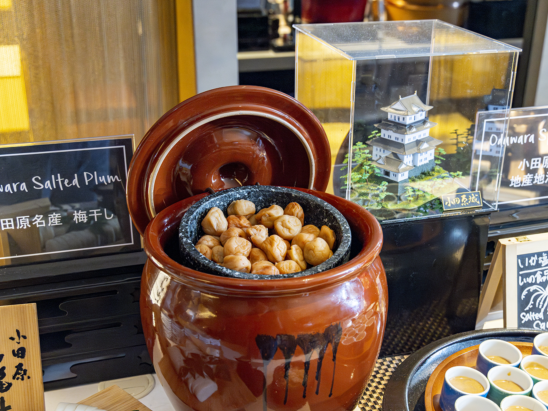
From this vantage point, how far off is the miniature castle model? (in centimetres) Format: JSON
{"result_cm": 114.0}
From this vantage point, how far off is the large brown ceramic jar at (238, 323)? (in centimetres) Format: JSON
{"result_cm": 89.1}
From this vantage point, how far off is the black stone mortar? (in centimetres) Format: JSON
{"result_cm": 106.1}
From this vantage point, how far off is the clear acrylic display case? (in centimetres) Format: JSON
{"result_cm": 113.6}
From this vantage point, how far off is the pile of umeboshi? (in centimetres) Format: JSON
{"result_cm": 98.9}
